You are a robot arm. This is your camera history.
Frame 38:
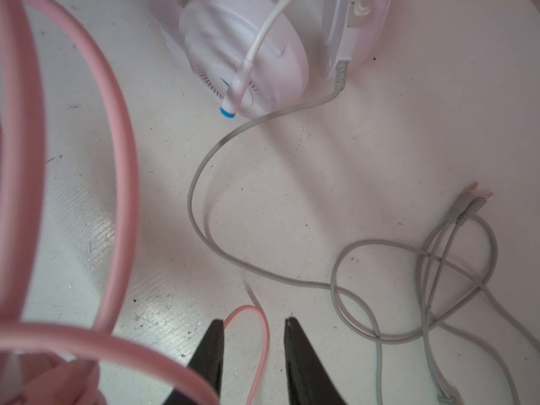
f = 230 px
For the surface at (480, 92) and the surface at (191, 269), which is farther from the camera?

The surface at (480, 92)

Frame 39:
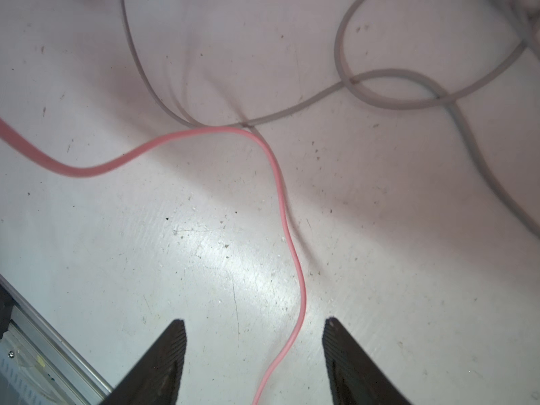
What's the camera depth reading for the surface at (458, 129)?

Roughly 151 millimetres

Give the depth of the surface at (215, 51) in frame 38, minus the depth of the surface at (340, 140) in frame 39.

-30 millimetres

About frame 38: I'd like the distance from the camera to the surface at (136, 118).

Roughly 214 millimetres

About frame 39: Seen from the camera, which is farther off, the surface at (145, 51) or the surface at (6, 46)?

The surface at (6, 46)

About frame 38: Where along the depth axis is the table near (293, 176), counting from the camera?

Roughly 225 millimetres

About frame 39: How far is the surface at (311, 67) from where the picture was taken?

Roughly 171 millimetres

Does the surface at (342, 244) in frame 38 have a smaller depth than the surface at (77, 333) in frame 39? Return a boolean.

True

